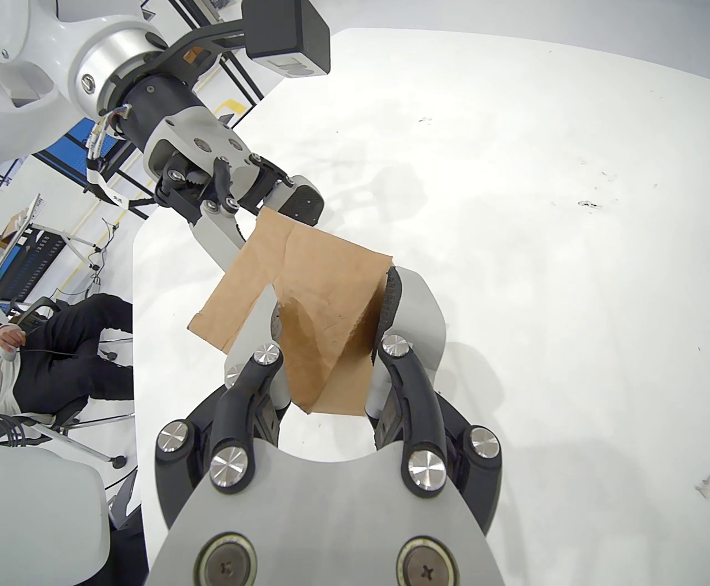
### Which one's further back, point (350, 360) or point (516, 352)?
point (516, 352)

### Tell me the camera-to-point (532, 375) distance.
5.6 inches

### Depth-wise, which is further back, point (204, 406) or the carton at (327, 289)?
the carton at (327, 289)

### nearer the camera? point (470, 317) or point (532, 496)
point (532, 496)

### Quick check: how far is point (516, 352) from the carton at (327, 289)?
4.7 inches

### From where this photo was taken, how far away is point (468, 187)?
8.4 inches

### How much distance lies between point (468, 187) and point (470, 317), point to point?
4.3 inches

